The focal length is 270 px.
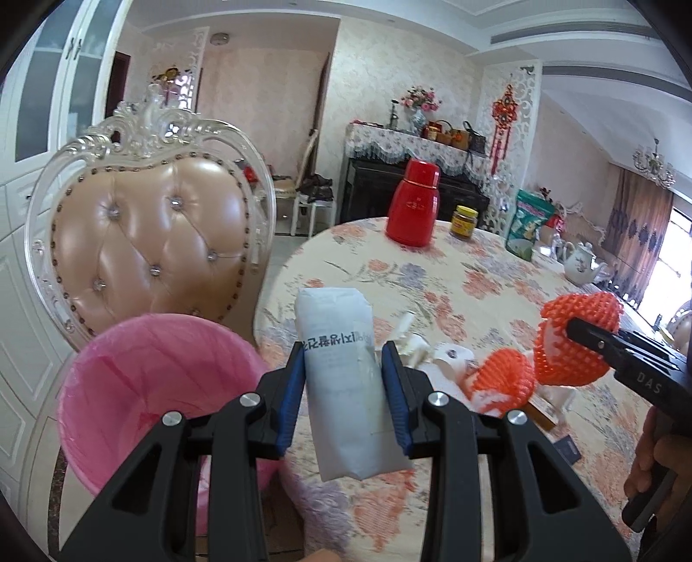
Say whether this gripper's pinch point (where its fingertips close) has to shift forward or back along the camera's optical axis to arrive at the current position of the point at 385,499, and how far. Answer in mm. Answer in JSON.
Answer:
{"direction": "forward", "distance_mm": 43}

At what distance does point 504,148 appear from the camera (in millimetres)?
2128

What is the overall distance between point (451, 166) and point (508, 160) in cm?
63.0

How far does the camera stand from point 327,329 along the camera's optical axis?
11.6 cm

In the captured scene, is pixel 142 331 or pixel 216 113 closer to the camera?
pixel 142 331

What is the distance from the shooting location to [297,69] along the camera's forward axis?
2.851 metres

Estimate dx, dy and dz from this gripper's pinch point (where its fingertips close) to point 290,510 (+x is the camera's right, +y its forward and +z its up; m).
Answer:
(-0.050, 0.047, -0.176)

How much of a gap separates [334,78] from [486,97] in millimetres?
1743

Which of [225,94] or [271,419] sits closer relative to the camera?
[271,419]

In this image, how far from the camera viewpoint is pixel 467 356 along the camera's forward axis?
0.285 meters

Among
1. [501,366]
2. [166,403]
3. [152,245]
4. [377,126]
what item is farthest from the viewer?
[377,126]

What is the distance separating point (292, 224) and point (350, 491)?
8.657 ft

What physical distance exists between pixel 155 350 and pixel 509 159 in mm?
2975

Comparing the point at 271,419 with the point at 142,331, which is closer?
the point at 271,419

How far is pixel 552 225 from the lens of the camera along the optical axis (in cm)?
280.5

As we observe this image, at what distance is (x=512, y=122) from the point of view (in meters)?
1.930

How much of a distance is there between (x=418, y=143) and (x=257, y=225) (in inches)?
90.21

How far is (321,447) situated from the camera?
3.66 inches

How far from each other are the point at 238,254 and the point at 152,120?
1.120 feet

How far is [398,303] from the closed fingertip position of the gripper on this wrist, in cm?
33.5

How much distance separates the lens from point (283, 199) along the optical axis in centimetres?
281.9

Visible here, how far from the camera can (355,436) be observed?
90 millimetres

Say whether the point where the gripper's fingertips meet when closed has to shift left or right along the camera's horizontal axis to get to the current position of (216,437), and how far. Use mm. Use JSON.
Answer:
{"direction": "left", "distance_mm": 35}

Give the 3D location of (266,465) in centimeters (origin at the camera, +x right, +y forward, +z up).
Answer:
(-6.3, 17.3, -14.7)

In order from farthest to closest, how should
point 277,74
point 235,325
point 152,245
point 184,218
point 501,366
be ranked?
point 277,74
point 235,325
point 184,218
point 152,245
point 501,366

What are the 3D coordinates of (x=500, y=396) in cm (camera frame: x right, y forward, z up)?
(16.1, 22.4, -11.6)

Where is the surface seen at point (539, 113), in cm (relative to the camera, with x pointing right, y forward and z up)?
(286.5, 250.0, 251.1)
